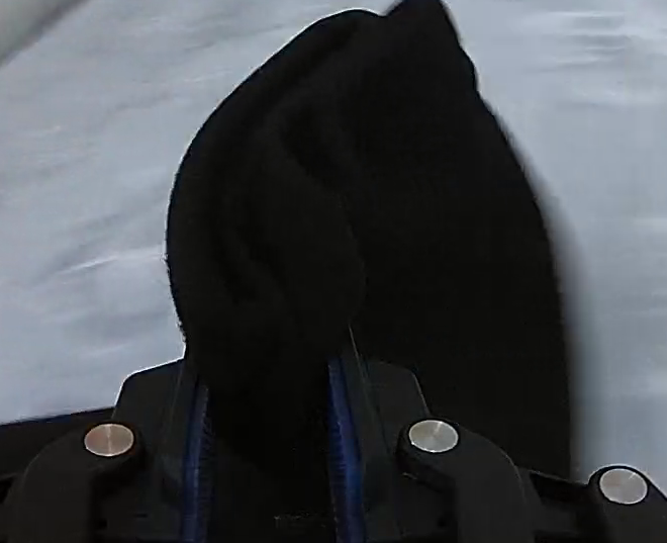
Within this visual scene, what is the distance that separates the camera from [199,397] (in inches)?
3.69

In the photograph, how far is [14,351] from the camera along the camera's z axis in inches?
15.58

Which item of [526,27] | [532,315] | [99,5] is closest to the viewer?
[532,315]

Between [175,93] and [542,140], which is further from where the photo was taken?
[175,93]

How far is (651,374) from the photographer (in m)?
0.202

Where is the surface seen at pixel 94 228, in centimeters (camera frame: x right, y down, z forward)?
(-17.2, -2.8, 42.9)

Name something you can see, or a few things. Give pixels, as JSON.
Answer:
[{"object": "pants", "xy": [345, 171]}]

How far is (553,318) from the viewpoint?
0.222m

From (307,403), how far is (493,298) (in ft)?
0.414

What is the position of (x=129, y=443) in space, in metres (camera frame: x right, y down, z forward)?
(-0.026, 0.023, 0.078)

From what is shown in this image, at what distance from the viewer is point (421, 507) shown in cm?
7.6

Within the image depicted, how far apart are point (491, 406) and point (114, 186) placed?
1.135 feet

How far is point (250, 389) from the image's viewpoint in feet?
0.334

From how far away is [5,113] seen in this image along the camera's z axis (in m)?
0.684

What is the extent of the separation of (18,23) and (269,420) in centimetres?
94.9

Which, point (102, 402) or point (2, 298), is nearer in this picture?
point (102, 402)

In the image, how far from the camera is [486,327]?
209 millimetres

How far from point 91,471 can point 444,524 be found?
43 millimetres
